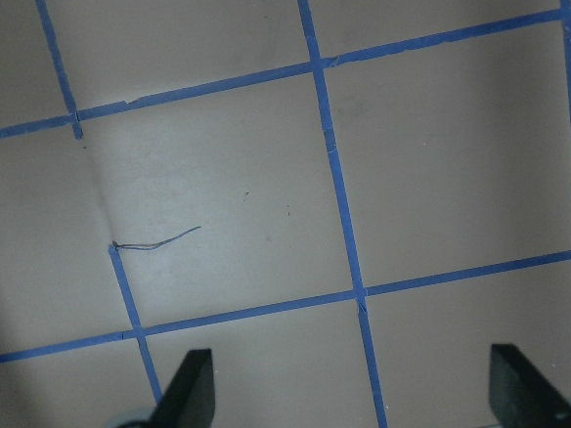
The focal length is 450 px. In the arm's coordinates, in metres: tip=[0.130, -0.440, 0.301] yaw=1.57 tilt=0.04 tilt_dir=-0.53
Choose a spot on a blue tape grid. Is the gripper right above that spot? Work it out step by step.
Blue tape grid: pixel (339, 184)
Spot straight below the gripper: (334, 204)
Gap right in the image ≈ 0.007 m
Gap up in the image ≈ 0.021 m
Image right, in the arm's axes = (cos(yaw), sin(yaw)) = (cos(1.57), sin(1.57)) = (0.001, 1.000)
Image up, in the arm's axes = (-sin(yaw), cos(yaw)) = (-1.000, 0.001)
Move = gap right * image right + gap up * image up = 0.007 * (0.001, 1.000) + 0.021 * (-1.000, 0.001) = (-0.021, 0.007) m
Goal = tip + move = (0.130, -0.440) + (-0.021, 0.007) = (0.109, -0.433) m
Length of the move = sqrt((-0.021)^2 + 0.007^2) = 0.022 m
Lined up (within 0.02 m)? 0.022 >= 0.02, so no
